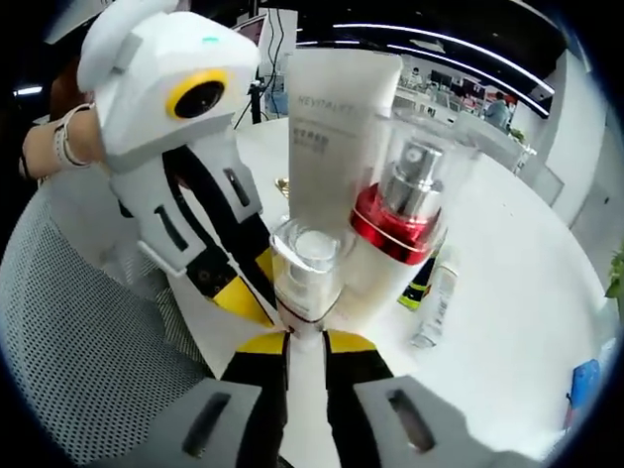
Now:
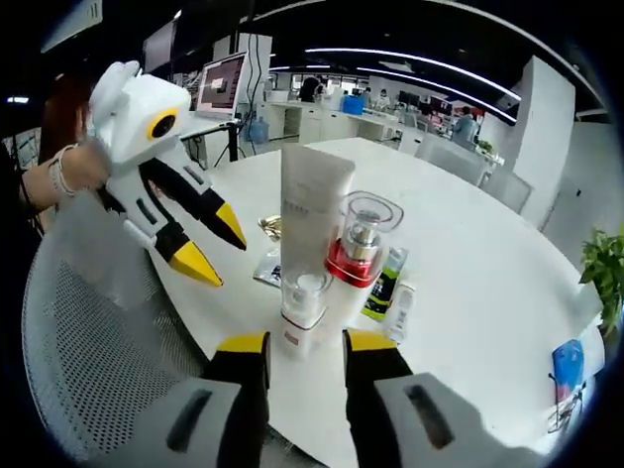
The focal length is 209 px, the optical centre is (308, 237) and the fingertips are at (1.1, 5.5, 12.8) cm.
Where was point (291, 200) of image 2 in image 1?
[302, 125]
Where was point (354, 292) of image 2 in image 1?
[395, 266]
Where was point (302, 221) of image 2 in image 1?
[317, 156]
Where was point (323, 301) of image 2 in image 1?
[339, 278]
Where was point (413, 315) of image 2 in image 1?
[452, 307]
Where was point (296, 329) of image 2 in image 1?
[296, 320]
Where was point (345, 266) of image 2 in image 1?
[383, 223]
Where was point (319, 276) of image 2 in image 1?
[333, 236]
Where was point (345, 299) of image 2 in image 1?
[379, 276]
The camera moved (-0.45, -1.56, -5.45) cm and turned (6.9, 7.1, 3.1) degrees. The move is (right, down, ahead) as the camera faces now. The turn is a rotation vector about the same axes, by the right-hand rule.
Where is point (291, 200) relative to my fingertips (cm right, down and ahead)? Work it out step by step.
In image 1: (302, 125)
Lens distortion: too large to triangulate
Depth ≈ 15.1 cm
Right of the camera = (x - centre x) * depth / focal length = (291 - 308) * 15.1 / 209 = -1.2 cm
Down from the camera = (y - centre y) * depth / focal length = (200 - 237) * 15.1 / 209 = -2.7 cm
From the fingertips = (right, down, depth) - fingertips = (-1.2, -2.7, 15.1) - (1.1, 5.5, 12.8) = (-2.3, -8.2, 2.3) cm
Between the fingers? no
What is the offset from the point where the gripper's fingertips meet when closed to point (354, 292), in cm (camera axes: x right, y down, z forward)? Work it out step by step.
In image 1: (395, 266)
Lens distortion: too large to triangulate
Depth ≈ 13.6 cm
Right of the camera ≈ 3.1 cm
Down from the camera ≈ 3.7 cm
From the fingertips = (right, down, depth) - fingertips = (3.1, 3.7, 13.6) - (1.1, 5.5, 12.8) = (2.0, -1.8, 0.8) cm
Between the fingers? no
